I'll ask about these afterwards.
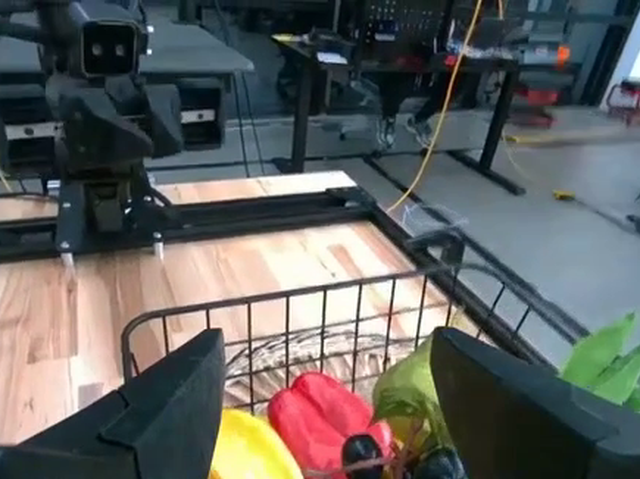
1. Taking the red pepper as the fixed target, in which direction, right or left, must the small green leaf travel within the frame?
left
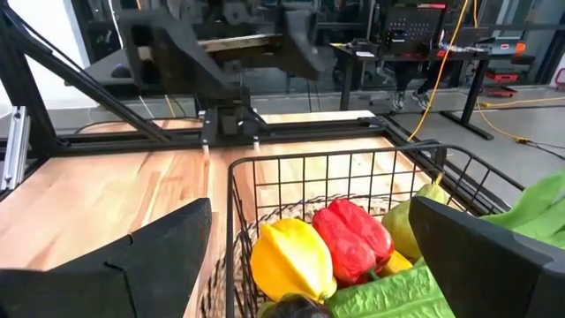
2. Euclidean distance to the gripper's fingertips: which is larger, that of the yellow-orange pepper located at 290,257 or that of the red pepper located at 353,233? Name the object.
red pepper
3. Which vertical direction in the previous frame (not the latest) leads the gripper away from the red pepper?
up
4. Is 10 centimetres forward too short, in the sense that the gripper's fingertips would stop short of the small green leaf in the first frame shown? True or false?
true
